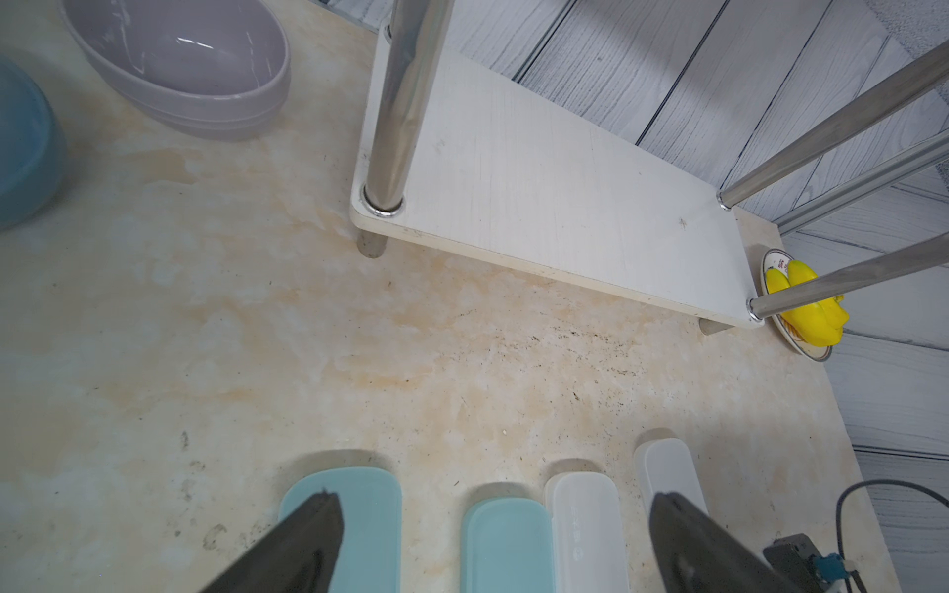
[request] How much must you move, and which ways, to put your fingers on the smaller lilac bowl @ [195, 58] (centimeters)?
[reply] left: 21.8 centimetres, then up: 13.6 centimetres, then forward: 24.1 centimetres
